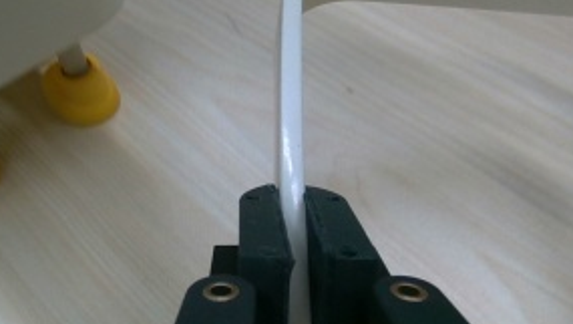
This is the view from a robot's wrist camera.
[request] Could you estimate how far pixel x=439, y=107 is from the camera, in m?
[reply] 0.253 metres.
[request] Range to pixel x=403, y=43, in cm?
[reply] 28.3 centimetres.
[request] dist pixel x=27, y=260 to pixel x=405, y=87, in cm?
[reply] 21.8 centimetres.
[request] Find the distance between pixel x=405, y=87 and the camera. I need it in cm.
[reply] 26.1 centimetres.
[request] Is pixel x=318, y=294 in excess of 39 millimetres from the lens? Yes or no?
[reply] Yes.
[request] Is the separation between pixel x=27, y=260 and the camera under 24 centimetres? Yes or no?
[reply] Yes.
